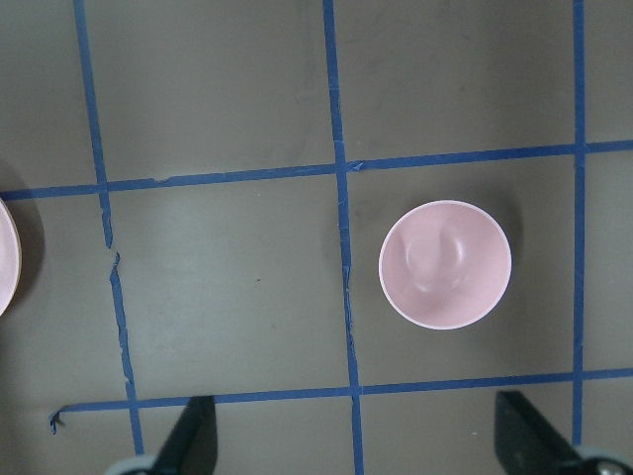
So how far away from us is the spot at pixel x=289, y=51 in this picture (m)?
0.443 metres
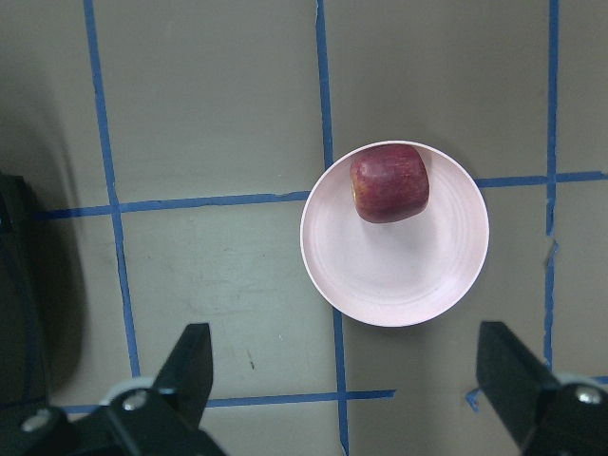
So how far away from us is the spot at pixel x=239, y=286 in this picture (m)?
0.505 metres
